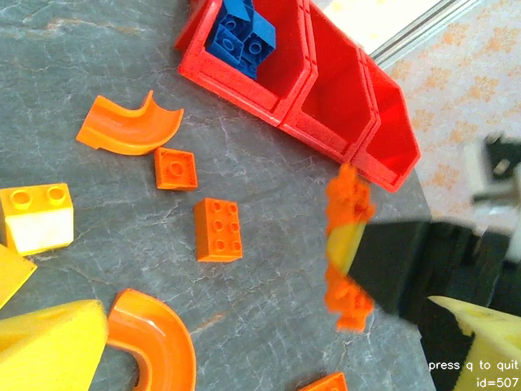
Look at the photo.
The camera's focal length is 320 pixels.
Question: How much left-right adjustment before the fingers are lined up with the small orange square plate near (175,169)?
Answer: 7.1 cm to the left

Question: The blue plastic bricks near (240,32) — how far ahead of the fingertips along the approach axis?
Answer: 30.5 cm

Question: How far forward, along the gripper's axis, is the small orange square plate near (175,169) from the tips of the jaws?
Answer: 17.6 cm

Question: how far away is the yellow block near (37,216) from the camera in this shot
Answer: 16.8 cm

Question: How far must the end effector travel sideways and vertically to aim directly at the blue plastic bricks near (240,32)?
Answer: 2.3 cm to the left / 8.1 cm up

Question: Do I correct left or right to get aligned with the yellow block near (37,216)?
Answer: Left

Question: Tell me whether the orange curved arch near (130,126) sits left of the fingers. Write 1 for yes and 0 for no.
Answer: 1

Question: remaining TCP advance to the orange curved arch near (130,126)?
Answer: 17.2 cm

